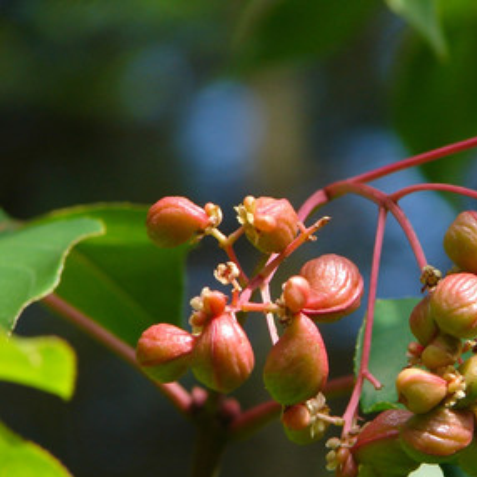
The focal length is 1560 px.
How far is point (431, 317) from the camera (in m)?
0.206
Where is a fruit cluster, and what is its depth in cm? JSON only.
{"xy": [437, 322], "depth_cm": 20.2}
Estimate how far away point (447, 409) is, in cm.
20.1
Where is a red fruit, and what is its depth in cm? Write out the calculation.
Position in the image: (297, 364)
Endpoints: (286, 404), (307, 317)
Size in the image = √((307 − 286)² + (404 − 317)²) = 89 px
True size ≈ 1.2 cm
Depth = focal length × true size / size in the image = 1560 × 1.2 / 89 = 21.0 cm
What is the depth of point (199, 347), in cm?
20.3
